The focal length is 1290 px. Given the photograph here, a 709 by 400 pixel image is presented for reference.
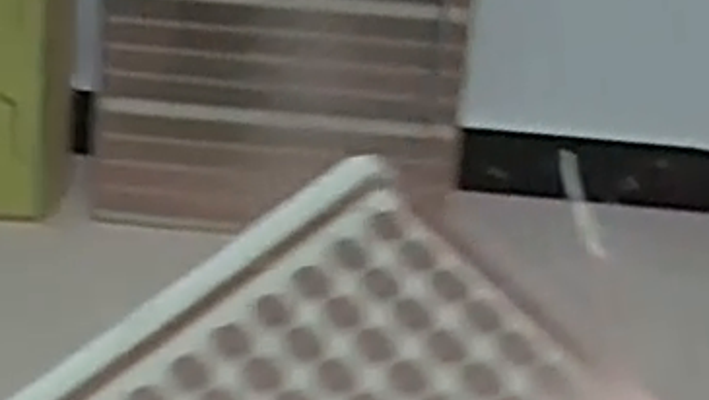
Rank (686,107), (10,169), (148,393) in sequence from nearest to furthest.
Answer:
(148,393), (10,169), (686,107)

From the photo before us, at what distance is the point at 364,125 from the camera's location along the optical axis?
5.041 feet

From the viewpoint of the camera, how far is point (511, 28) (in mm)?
1933

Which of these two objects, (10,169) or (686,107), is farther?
(686,107)

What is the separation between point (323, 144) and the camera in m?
1.539

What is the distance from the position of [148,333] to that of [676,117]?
153.9cm

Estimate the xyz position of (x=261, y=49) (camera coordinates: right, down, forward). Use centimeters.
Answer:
(-11.1, -17.9, 152.7)

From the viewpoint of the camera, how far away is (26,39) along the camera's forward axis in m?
1.488

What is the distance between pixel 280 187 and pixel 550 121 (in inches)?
21.63

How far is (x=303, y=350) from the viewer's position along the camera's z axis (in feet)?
1.157

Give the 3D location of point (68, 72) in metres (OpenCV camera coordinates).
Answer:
(-0.343, -0.152, 1.523)

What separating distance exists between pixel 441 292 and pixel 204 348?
0.225ft

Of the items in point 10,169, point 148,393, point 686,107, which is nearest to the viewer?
point 148,393

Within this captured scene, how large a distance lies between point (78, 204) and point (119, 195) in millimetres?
51

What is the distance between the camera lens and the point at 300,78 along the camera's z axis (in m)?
1.532

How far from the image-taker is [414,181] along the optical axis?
1.562 metres

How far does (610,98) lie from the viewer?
1869mm

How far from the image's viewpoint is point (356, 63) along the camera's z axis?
5.002ft

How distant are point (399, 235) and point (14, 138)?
119.7 centimetres

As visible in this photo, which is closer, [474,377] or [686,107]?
[474,377]

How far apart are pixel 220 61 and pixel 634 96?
64.3 cm

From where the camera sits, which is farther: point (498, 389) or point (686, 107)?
point (686, 107)

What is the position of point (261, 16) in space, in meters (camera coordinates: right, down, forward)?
(-0.111, -0.218, 1.517)
